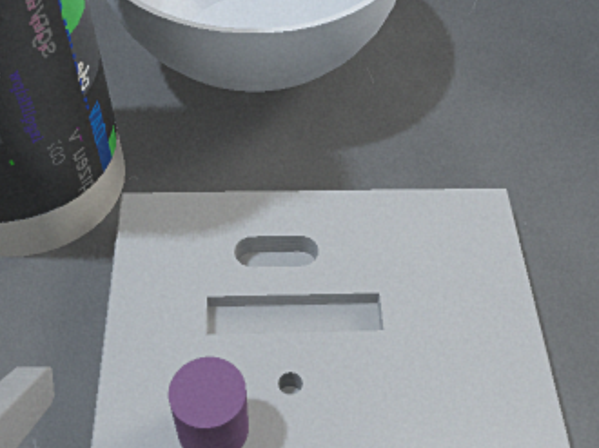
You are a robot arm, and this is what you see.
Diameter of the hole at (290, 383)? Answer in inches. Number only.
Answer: 0.2
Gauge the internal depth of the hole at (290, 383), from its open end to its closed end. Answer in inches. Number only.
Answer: 0.3
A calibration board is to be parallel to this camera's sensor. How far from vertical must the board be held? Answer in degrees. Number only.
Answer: 53
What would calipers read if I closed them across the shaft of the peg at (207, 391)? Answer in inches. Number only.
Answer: 0.6
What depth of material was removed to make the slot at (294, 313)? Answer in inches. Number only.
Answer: 0.2
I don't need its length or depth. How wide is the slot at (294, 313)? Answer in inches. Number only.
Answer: 0.4
